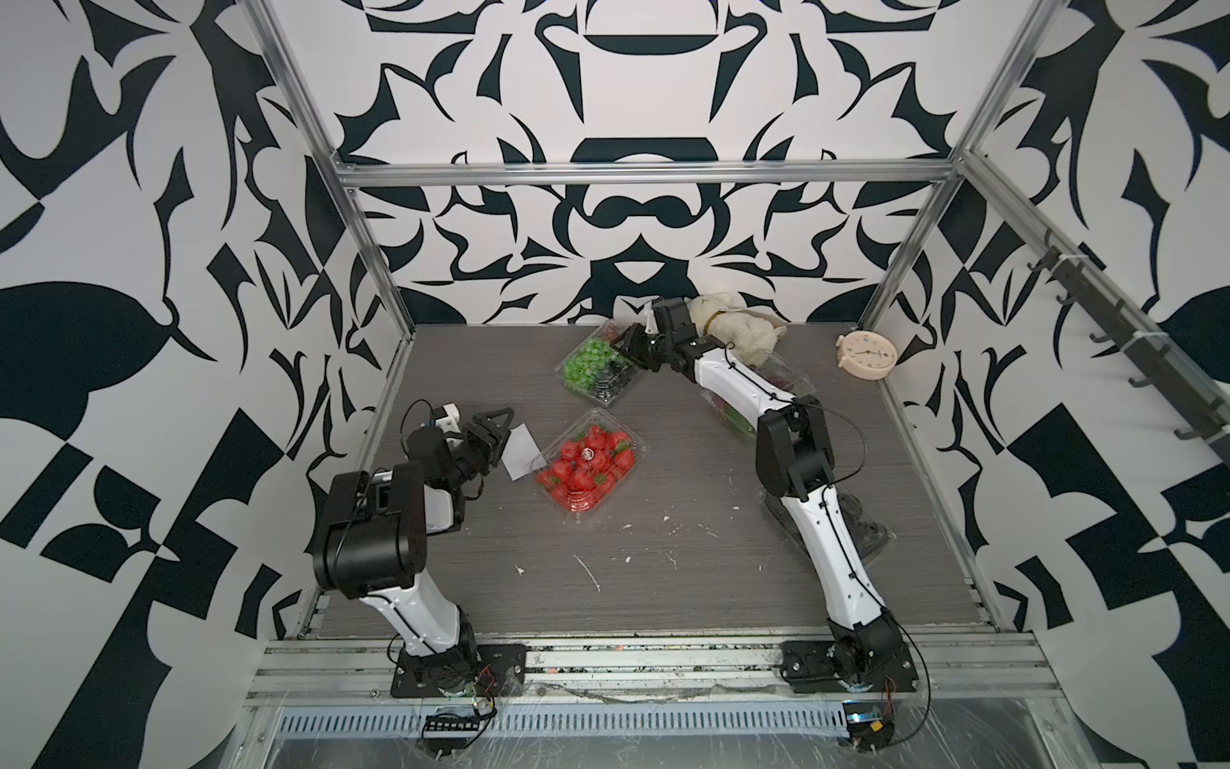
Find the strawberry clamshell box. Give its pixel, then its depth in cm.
(598, 459), 90.7 cm
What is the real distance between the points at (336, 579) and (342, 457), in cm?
61.7
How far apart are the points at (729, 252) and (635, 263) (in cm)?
21.5
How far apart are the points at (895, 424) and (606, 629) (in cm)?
76.6
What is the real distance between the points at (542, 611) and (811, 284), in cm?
93.4
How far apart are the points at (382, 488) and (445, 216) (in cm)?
67.4
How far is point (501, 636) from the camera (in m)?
0.80
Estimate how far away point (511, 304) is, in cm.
121.7
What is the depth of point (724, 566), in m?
0.86
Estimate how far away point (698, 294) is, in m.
1.20
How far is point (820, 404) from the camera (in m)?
0.67
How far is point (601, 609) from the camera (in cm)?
82.1
